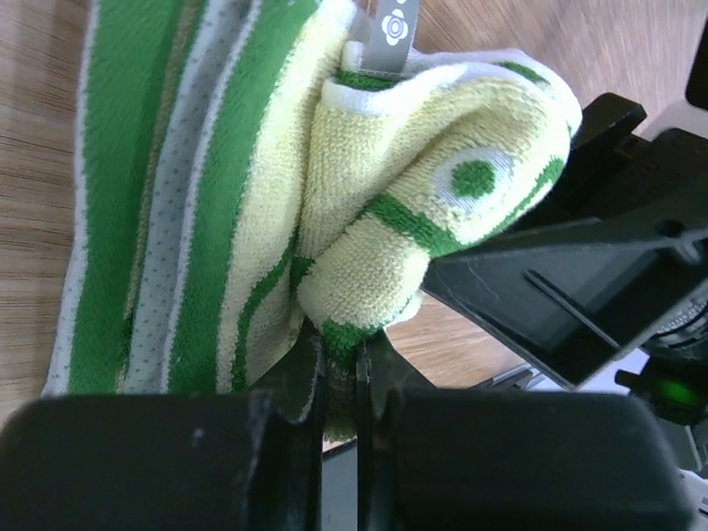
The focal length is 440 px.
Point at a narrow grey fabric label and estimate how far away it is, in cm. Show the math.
Location: (389, 44)
Opposite edges: (370, 31), (412, 43)
Apparent size = √((412 - 370)² + (43 - 31)²) = 44 px
Physical size ≈ 1.1 cm
Distance = focal length × physical size / apparent size = 440 × 1.1 / 44 = 11.0 cm
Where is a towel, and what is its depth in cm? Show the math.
Location: (267, 185)
Opposite edges: (75, 183), (499, 233)
Apparent size = √((499 - 75)² + (233 - 183)²) = 427 px
Physical size ≈ 10.2 cm
Distance = focal length × physical size / apparent size = 440 × 10.2 / 427 = 10.5 cm
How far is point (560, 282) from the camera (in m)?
0.146
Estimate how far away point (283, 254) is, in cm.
12.1
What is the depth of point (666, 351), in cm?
20.4
